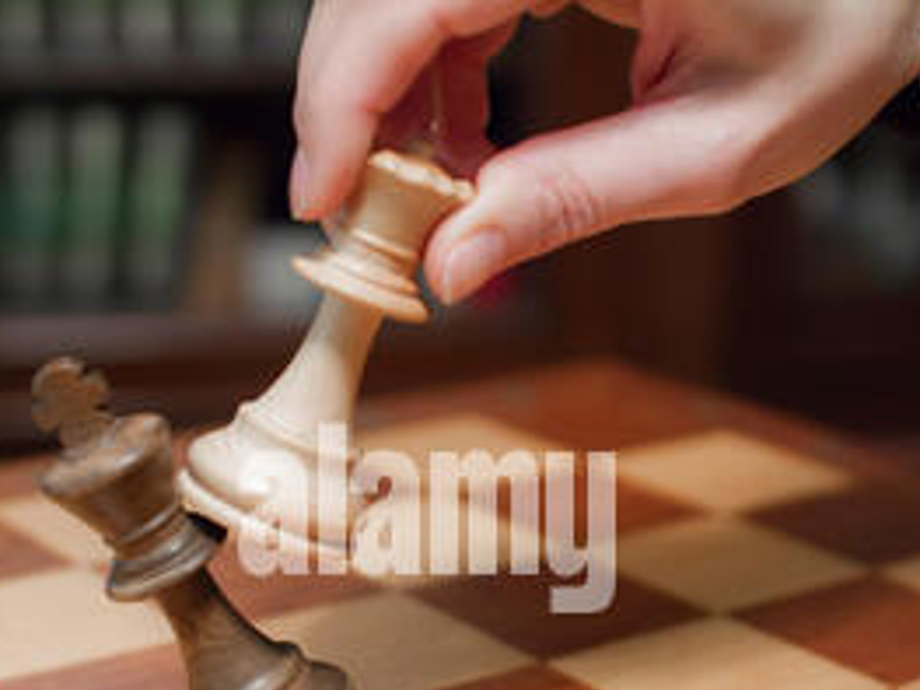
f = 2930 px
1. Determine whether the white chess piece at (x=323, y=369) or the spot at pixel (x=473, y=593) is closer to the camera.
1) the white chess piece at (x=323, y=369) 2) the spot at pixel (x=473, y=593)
1) the white chess piece at (x=323, y=369)
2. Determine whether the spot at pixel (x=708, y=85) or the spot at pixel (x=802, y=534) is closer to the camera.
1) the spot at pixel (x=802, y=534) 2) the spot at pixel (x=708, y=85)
2) the spot at pixel (x=708, y=85)
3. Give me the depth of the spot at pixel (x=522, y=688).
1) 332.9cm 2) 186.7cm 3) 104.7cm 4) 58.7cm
4) 58.7cm
